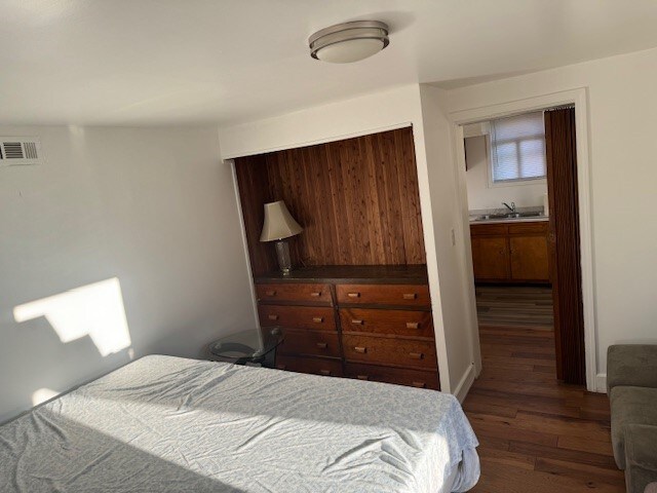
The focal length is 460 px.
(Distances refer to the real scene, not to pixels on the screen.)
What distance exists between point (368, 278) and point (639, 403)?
64.8 inches

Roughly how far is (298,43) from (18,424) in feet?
6.83

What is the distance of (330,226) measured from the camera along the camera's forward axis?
3.78 meters

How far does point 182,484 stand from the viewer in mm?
1563

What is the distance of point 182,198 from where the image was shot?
315 centimetres

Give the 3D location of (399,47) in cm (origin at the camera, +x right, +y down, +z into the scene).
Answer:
(28, -79, 180)

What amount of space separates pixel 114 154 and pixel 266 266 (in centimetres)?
156

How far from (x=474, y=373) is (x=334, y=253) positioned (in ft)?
4.73

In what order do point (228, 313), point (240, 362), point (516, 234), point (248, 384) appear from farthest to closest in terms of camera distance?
1. point (516, 234)
2. point (228, 313)
3. point (240, 362)
4. point (248, 384)

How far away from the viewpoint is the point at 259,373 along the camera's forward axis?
236 centimetres

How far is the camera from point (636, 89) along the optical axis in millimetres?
2568

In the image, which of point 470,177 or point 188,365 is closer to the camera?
point 188,365

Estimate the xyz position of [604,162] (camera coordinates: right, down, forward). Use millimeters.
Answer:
(1646, -500, 2719)

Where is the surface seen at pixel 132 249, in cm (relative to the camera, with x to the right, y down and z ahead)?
(-120, 2, 280)

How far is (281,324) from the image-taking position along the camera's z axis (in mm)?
3656

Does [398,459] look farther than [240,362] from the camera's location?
No

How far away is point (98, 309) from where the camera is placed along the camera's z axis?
2584 mm

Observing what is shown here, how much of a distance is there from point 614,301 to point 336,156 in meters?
2.17

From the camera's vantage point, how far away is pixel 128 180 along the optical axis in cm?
280

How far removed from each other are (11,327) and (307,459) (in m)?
1.62

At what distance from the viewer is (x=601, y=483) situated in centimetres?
223

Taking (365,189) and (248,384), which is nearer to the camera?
(248,384)

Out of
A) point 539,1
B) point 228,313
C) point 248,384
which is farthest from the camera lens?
point 228,313
